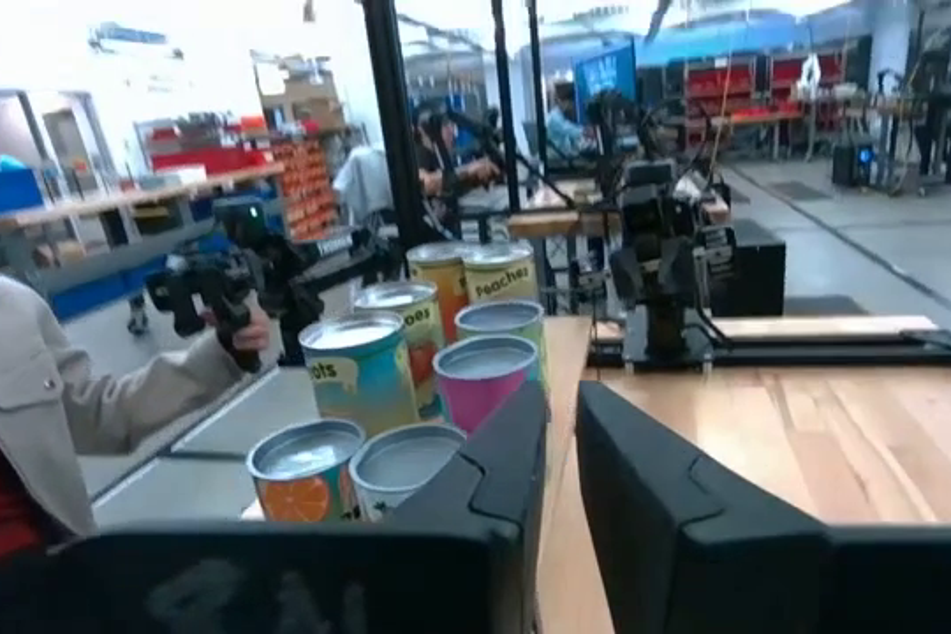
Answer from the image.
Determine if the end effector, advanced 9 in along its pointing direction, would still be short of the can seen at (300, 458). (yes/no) No.
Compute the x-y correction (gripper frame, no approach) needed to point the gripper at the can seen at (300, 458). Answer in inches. left by 5.0 and down by 5.0
